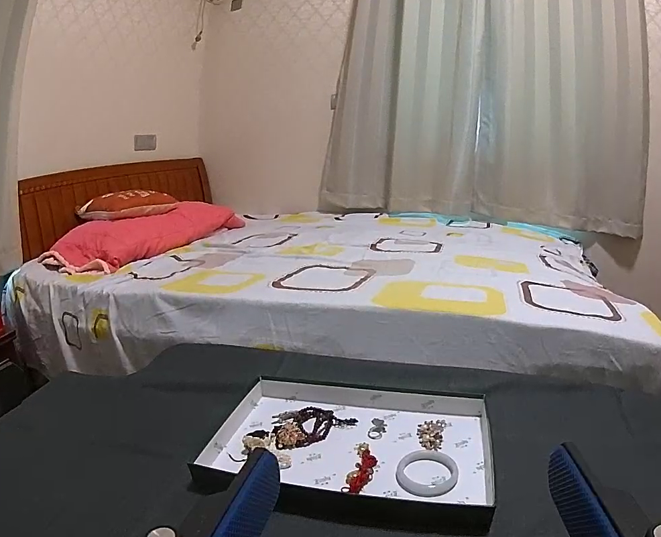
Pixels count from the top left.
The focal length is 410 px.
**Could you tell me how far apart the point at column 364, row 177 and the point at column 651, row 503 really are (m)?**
about 1.97m

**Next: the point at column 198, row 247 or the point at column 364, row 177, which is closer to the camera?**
the point at column 198, row 247

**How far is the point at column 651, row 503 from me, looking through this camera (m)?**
about 0.29m

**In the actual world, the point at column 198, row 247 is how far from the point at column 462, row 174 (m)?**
about 1.25m

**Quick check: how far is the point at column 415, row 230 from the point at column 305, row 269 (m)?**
about 0.73m

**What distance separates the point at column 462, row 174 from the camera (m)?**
about 1.90m

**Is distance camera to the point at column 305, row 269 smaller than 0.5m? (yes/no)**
no

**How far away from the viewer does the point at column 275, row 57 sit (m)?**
about 2.21m

